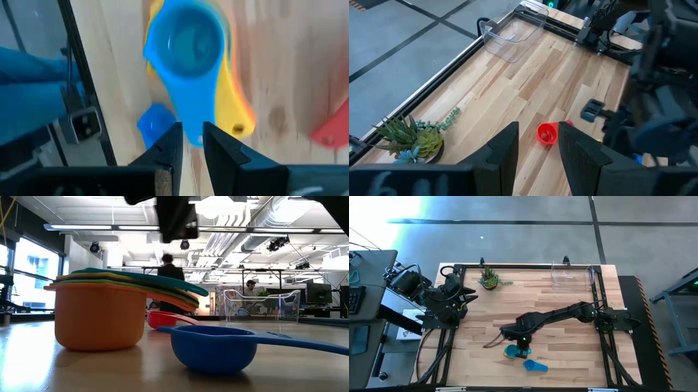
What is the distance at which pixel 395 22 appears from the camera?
1969 millimetres

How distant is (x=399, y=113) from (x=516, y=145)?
54.1 centimetres

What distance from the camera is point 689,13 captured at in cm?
22.1

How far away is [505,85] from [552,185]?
337mm

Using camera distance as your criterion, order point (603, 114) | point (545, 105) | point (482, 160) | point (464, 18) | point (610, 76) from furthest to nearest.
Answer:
1. point (464, 18)
2. point (610, 76)
3. point (545, 105)
4. point (603, 114)
5. point (482, 160)

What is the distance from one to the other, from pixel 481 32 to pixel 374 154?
50.7cm

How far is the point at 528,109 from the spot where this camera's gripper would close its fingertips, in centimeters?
45.3

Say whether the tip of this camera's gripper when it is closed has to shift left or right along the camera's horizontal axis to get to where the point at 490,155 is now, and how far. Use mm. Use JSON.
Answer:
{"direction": "left", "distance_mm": 22}

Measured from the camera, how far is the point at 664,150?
0.21 m

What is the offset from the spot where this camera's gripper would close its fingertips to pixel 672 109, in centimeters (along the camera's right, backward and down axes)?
(15.2, -8.2, -0.8)

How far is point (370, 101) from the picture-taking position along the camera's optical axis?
1434mm

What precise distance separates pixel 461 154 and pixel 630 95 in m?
0.41

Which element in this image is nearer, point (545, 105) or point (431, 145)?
point (431, 145)

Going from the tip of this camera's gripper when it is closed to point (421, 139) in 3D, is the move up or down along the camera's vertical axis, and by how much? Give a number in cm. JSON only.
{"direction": "down", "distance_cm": 7.3}

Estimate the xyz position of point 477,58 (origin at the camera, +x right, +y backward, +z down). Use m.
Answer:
(-0.174, -0.658, -0.153)

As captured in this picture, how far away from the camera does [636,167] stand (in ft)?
0.19

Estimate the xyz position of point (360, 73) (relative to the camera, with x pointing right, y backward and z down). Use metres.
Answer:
(-1.477, -1.573, -0.236)

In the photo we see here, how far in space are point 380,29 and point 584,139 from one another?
2.53 metres

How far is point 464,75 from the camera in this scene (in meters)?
0.61

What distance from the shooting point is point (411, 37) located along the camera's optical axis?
187.4 centimetres

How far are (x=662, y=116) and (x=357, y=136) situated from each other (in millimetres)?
1772

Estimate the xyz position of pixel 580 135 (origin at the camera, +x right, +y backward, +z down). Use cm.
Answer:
(2.7, -8.5, 1.8)

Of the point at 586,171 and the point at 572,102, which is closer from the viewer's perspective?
the point at 586,171

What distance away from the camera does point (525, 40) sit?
656mm

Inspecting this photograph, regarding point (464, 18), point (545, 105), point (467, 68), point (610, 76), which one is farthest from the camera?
point (464, 18)

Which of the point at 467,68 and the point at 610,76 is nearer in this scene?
the point at 467,68

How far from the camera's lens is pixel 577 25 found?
2.692 feet
